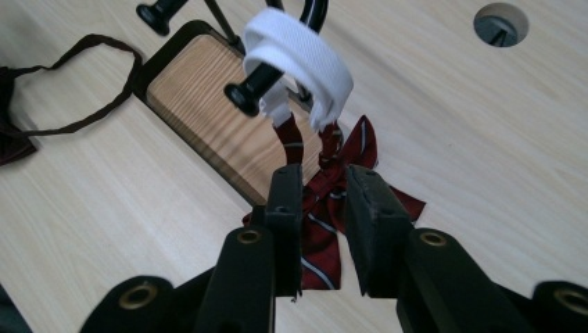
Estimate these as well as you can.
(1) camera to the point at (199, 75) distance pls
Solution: 30.6 cm
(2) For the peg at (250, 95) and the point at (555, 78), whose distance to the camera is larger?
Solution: the point at (555, 78)
